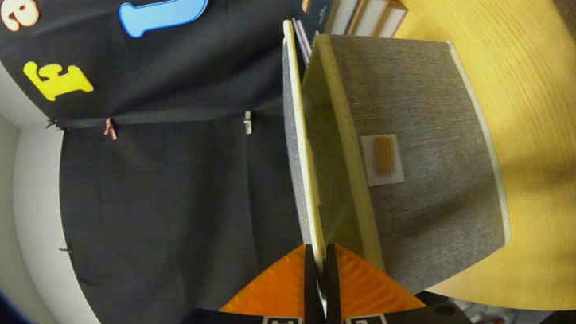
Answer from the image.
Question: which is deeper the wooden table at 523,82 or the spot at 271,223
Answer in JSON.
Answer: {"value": "spot at 271,223"}

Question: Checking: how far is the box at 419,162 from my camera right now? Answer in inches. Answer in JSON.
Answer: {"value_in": 7.3}

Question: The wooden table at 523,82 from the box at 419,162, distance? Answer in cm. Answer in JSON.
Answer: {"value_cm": 14.8}

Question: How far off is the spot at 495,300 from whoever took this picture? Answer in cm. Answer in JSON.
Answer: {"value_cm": 20.9}

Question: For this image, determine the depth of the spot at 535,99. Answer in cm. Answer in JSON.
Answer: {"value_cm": 15.3}

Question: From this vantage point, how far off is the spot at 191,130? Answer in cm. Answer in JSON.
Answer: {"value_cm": 122.5}

